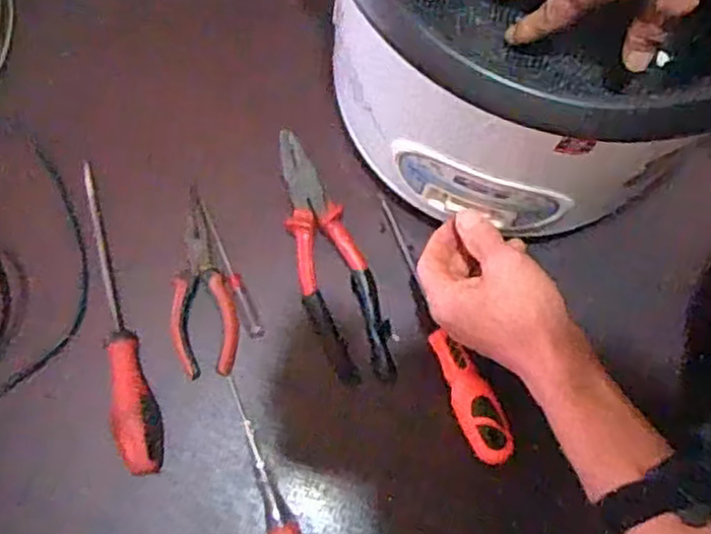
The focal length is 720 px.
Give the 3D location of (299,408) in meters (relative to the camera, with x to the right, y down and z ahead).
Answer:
(-0.043, 0.109, 0.551)

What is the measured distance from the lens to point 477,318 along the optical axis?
1.509 feet

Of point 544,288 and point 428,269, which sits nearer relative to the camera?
point 544,288

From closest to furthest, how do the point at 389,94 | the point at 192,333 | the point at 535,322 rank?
the point at 535,322, the point at 389,94, the point at 192,333

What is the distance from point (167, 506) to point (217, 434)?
0.06 m

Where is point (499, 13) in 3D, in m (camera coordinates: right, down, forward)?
(0.107, -0.189, 0.543)

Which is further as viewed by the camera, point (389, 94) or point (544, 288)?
point (389, 94)

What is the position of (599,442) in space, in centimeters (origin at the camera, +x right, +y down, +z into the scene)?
(13.5, 9.7, 40.3)

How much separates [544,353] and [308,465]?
20.9cm

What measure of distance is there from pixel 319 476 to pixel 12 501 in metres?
0.23

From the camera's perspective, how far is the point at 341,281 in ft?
1.91

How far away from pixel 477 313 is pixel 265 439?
19.3 centimetres

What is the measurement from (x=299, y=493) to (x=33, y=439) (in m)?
0.21

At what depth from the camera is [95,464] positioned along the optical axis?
0.55m

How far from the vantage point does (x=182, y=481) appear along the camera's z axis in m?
0.55

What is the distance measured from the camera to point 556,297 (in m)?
0.45

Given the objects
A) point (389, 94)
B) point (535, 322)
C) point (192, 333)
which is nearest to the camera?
point (535, 322)

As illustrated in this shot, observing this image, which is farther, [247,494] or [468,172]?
[247,494]

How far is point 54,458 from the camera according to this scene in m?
0.54

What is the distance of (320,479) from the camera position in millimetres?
541

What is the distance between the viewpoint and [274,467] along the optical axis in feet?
1.75

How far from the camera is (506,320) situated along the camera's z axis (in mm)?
446

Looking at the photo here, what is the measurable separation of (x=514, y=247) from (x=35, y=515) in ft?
1.30
